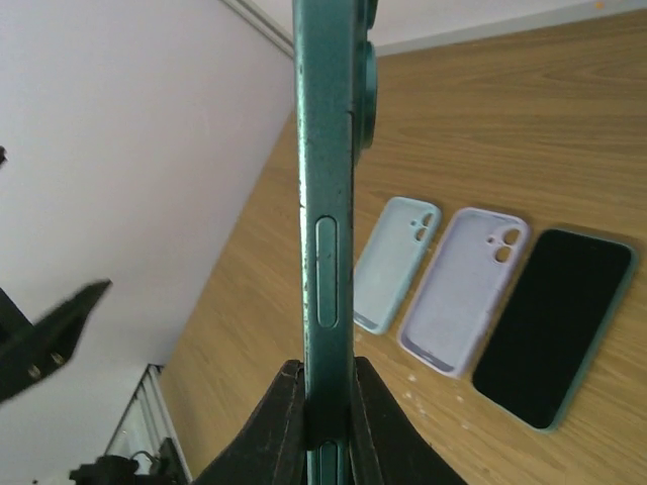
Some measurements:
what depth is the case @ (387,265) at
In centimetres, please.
44.5cm
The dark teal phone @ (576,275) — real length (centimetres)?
14.5cm
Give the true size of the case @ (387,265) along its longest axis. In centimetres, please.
15.4cm
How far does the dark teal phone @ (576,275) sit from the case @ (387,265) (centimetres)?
19.2cm
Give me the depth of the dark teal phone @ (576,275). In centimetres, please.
29.3cm
